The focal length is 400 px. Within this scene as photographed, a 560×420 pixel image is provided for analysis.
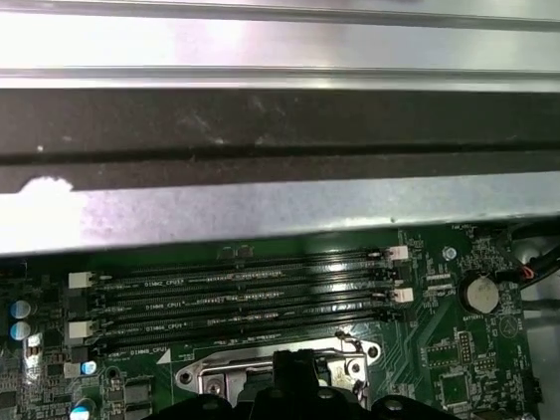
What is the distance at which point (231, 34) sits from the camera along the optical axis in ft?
0.78

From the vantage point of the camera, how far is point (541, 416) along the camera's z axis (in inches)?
9.36

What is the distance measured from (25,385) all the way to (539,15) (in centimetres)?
39.4

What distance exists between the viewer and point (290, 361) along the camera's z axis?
134mm

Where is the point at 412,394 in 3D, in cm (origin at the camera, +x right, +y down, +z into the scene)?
(7.0, 9.7, 20.7)

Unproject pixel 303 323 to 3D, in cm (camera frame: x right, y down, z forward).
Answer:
(1.2, 5.7, 19.8)

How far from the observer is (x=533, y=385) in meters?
0.22

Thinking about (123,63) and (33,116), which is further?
(123,63)

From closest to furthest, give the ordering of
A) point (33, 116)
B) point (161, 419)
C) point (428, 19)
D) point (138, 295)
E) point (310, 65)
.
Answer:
point (33, 116) → point (161, 419) → point (138, 295) → point (310, 65) → point (428, 19)

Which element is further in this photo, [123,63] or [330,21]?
[330,21]

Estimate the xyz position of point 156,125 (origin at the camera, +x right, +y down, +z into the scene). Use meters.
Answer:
(-0.014, -0.010, 0.046)

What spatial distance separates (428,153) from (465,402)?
210mm

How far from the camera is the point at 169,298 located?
0.19 meters

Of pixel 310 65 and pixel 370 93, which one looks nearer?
pixel 370 93

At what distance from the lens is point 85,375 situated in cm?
17.4

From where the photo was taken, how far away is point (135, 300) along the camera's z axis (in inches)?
7.15

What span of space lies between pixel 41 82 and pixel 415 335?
0.25 m

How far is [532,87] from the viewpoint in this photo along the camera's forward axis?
0.930 feet

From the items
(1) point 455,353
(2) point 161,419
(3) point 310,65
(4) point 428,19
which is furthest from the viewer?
(4) point 428,19

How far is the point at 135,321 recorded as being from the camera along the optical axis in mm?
180

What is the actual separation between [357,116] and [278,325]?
16.0 cm

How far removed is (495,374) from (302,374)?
153mm

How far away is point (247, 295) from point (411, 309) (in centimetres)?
9.0
